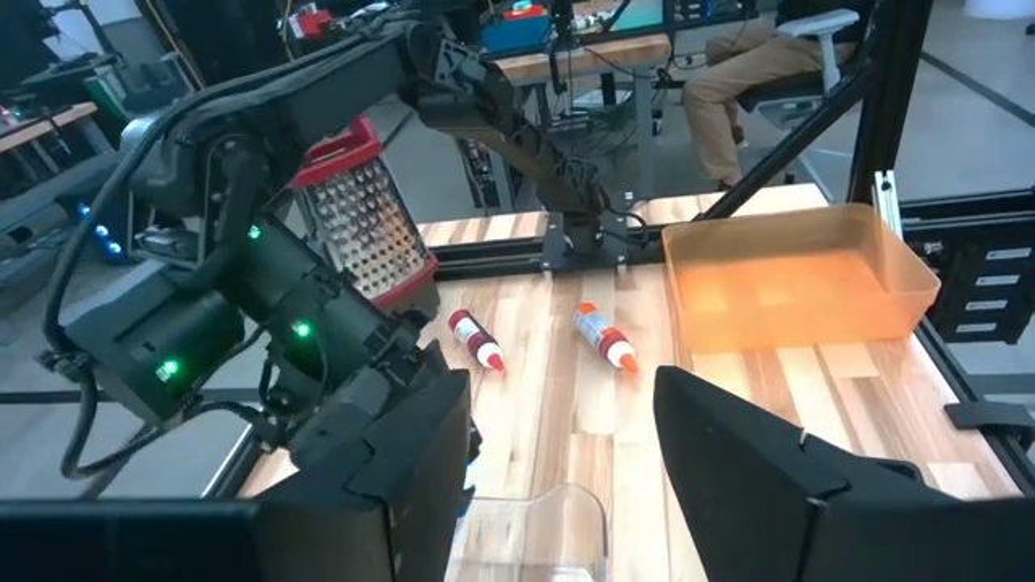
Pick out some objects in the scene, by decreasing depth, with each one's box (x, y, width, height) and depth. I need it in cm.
- blue plastic box: [480, 16, 70, 37], 212.1 cm
- office chair: [736, 10, 136, 119], 208.7 cm
- clear plastic container: [663, 204, 277, 148], 65.8 cm
- white bottle with orange cap: [574, 302, 65, 70], 64.1 cm
- clear plastic container: [445, 485, 163, 97], 46.6 cm

